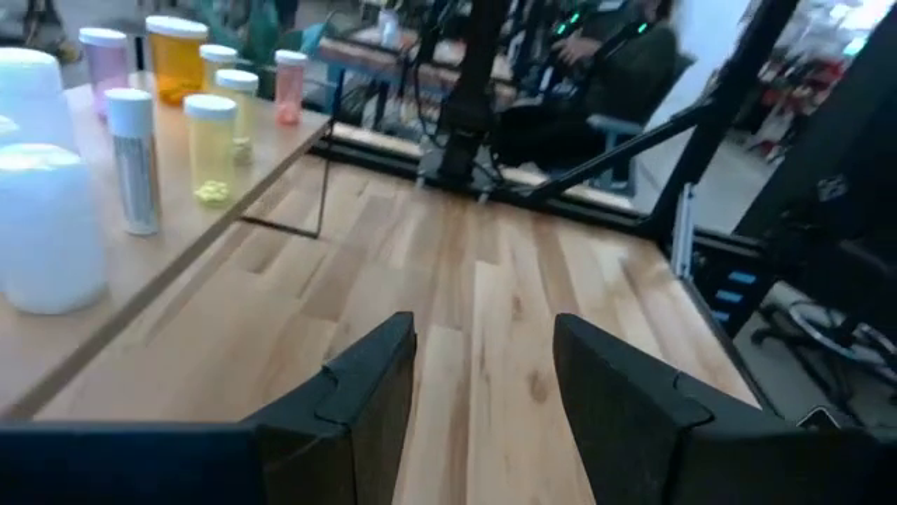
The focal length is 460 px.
**In a depth image where larger numbers mean farther from the camera, which would have the larger value, the yellow bottle at (210, 110) or the white cap at (166, 25)?**
The white cap

**Comparing closeness to the camera, which of these claims is accurate: the yellow bottle at (210, 110) is nearer or the white cap at (166, 25) is nearer?**
The yellow bottle is nearer

**A horizontal line sweeps up the photo from the bottom edge. Which of the yellow bottle at (210, 110) or the white cap at (166, 25) does it touch first?**
The yellow bottle

**Sweeping your gaze up the frame from its lower edge, which would you notice first, the yellow bottle at (210, 110) or the white cap at (166, 25)?**
The yellow bottle

